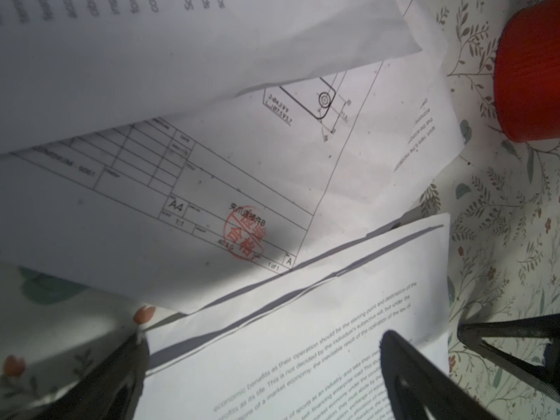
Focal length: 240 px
camera depth of pixel x=65, y=188: 0.08 m
pixel x=273, y=285 or pixel x=197, y=70 in front: pixel x=197, y=70
pixel x=261, y=254 depth from viewpoint: 0.12 m
point-to-point distance pixel x=35, y=397–pixel x=275, y=189: 0.12 m
